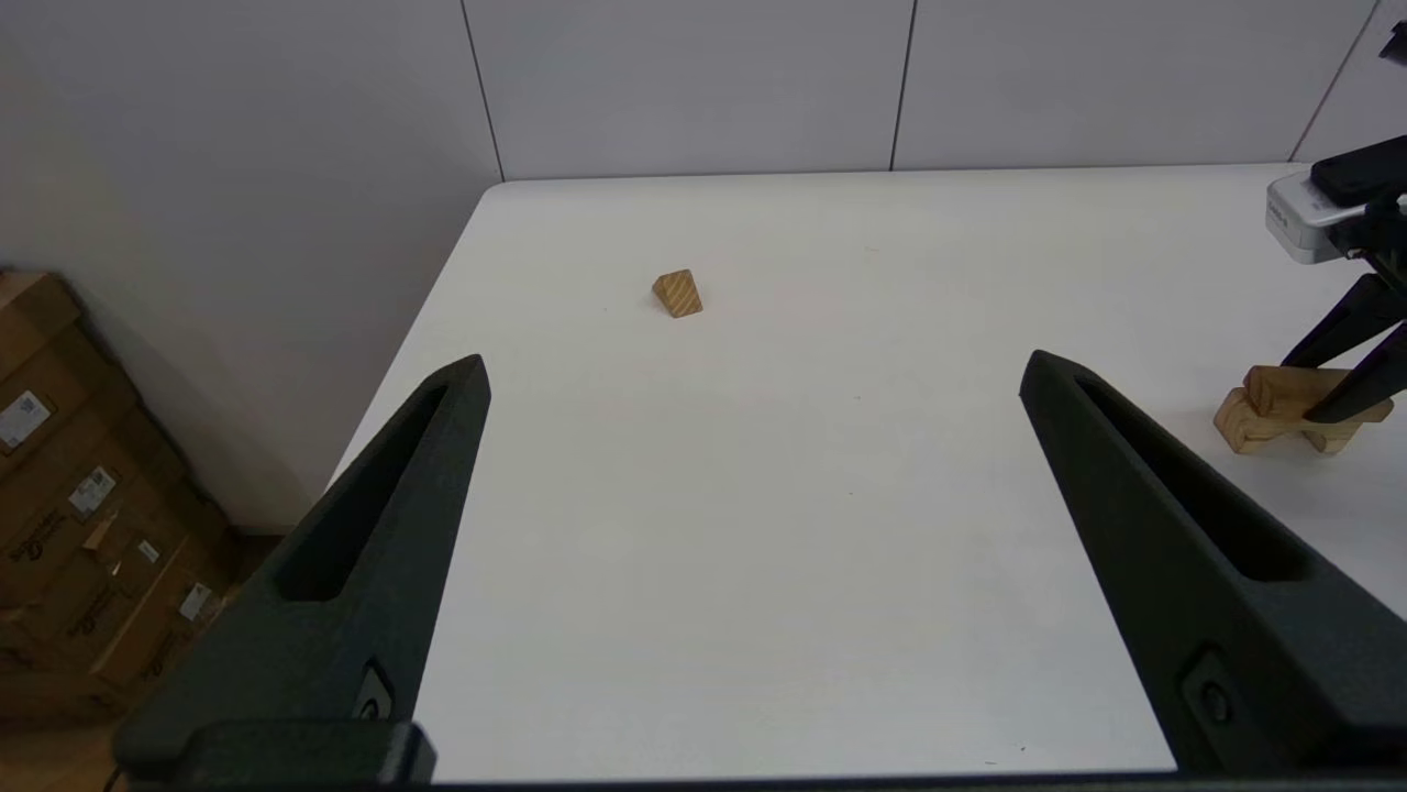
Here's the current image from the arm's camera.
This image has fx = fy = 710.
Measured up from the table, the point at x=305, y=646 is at 26.0 cm.
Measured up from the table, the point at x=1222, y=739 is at 24.4 cm.
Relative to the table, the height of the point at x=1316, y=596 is 25.8 cm.
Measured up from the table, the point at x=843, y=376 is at 0.0 cm.
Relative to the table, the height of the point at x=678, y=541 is 0.0 cm.
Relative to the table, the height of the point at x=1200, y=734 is 24.1 cm.
